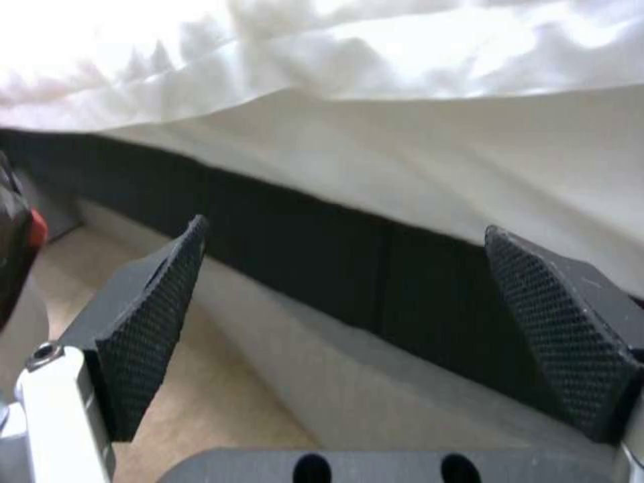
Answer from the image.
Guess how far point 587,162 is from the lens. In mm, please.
234 mm
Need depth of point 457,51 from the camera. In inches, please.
8.6 in
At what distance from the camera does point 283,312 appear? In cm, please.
46.1 cm
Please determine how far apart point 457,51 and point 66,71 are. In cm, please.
45.8 cm
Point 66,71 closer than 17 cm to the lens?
Nope
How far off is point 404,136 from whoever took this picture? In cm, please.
27.6 cm
